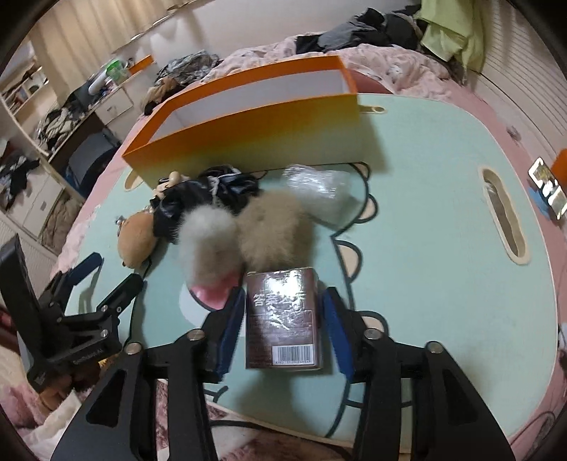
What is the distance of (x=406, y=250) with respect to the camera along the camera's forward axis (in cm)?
13.8

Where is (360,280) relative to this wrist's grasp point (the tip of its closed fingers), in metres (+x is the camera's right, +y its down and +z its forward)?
(0.050, -0.009, 0.007)

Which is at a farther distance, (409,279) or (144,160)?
(144,160)

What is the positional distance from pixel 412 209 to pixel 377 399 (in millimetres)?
149

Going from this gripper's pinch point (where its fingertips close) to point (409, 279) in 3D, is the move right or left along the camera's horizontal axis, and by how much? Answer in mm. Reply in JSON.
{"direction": "right", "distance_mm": 84}

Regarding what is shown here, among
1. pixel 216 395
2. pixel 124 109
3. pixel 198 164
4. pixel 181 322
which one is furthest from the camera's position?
pixel 124 109

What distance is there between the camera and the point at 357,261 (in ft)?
0.466

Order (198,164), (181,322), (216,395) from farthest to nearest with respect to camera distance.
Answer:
(198,164)
(181,322)
(216,395)

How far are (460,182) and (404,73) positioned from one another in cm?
53.0

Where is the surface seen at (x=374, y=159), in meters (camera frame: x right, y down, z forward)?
(0.087, -0.076, 0.185)

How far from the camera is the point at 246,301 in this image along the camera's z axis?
119 mm

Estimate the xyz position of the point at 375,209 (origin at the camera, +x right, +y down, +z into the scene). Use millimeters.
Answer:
(73, -23, 158)

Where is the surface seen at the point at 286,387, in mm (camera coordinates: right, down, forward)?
(3, 93, 114)

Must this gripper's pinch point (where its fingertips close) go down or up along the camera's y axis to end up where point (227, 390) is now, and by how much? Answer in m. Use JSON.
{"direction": "down", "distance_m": 0.065}

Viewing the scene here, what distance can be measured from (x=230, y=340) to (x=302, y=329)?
1.64 inches

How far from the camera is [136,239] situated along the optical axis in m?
0.169

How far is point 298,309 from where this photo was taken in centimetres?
11.5

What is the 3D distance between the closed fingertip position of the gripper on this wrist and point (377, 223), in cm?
8.8

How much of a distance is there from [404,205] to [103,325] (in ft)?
0.854

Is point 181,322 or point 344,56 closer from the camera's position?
point 181,322

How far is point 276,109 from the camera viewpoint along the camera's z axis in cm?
13.9

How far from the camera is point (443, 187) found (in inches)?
6.14

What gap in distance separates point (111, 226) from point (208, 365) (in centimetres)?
28.1

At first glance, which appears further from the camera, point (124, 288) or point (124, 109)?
point (124, 109)

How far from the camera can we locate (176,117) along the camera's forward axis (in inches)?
9.89

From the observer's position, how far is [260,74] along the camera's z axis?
0.673 ft

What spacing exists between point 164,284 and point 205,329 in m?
0.114
